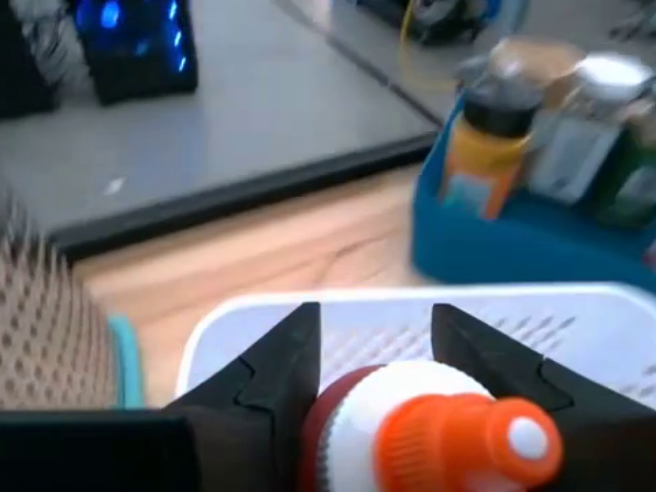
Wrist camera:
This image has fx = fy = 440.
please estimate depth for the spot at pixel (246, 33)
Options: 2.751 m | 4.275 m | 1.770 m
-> 2.751 m
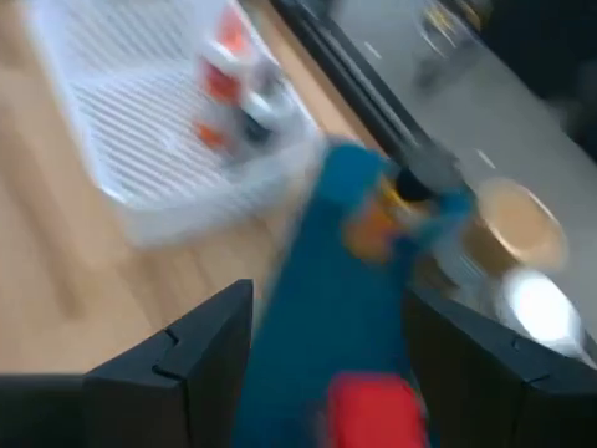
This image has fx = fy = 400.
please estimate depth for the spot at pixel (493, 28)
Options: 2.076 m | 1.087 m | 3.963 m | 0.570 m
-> 2.076 m
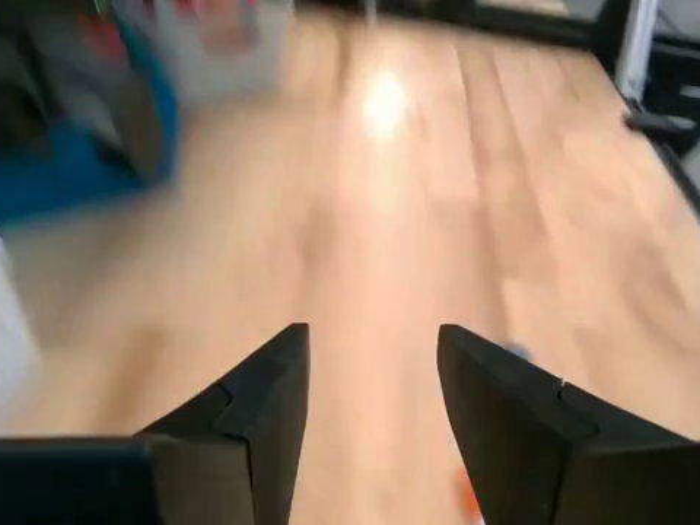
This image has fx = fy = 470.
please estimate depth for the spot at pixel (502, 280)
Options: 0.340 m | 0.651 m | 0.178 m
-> 0.340 m
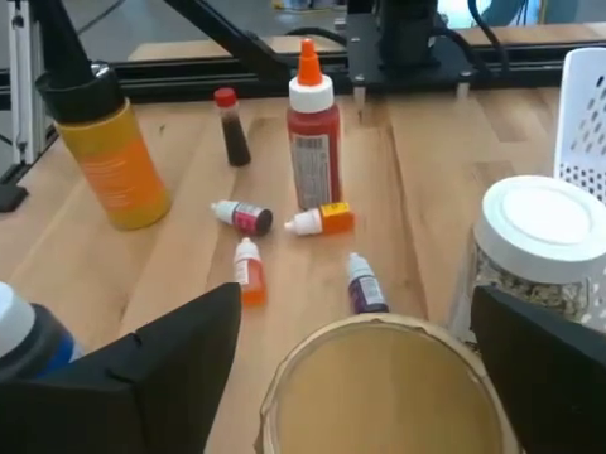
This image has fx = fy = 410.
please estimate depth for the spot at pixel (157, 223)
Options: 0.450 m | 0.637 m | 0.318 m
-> 0.318 m
